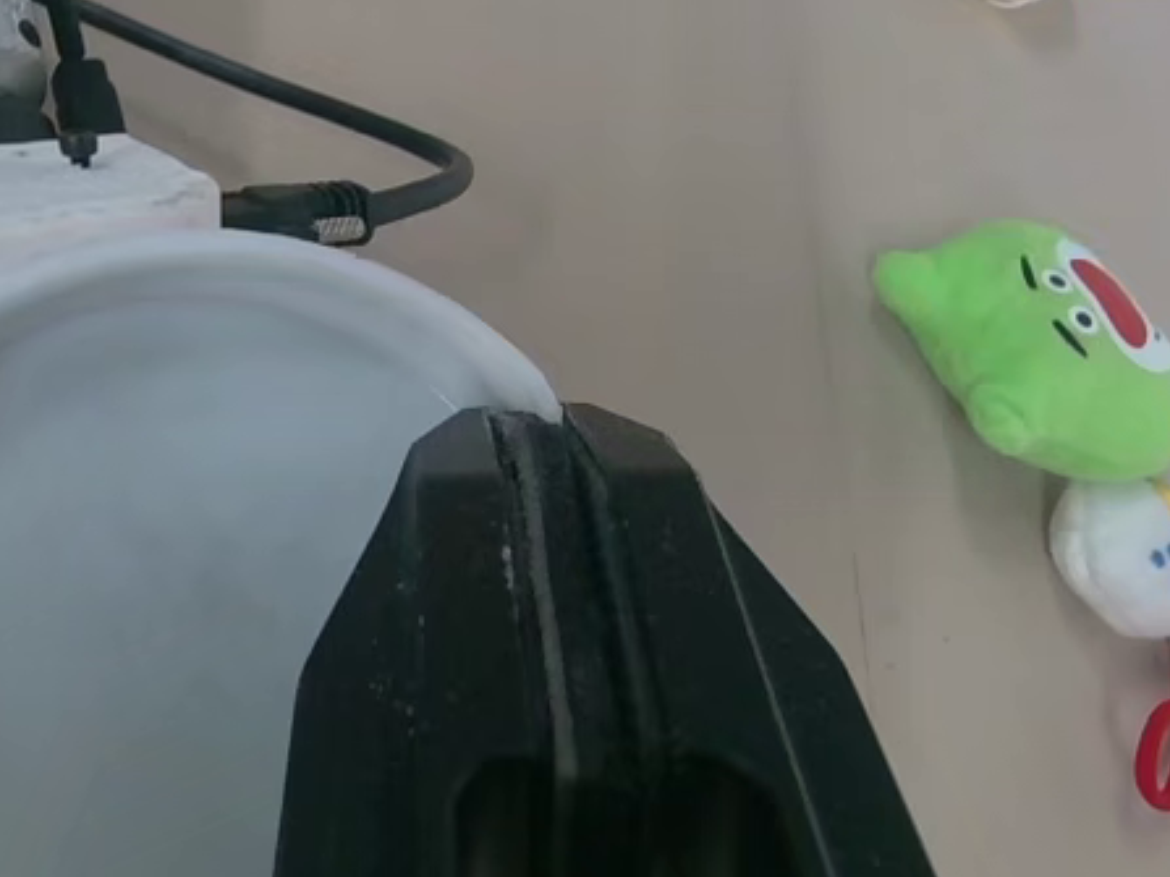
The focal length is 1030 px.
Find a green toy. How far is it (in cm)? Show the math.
Pixel: (1058, 370)
Endpoints: (964, 233), (1139, 478)
Span in pixels = √((1139 − 964)² + (478 − 233)²) = 301 px
True span ≈ 9.5 cm
Distance = focal length × true span ÷ span in pixels = 1030 × 9.5 ÷ 301 = 32.5 cm
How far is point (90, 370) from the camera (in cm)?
9.4
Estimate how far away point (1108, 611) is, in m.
0.338
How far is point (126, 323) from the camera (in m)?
0.094
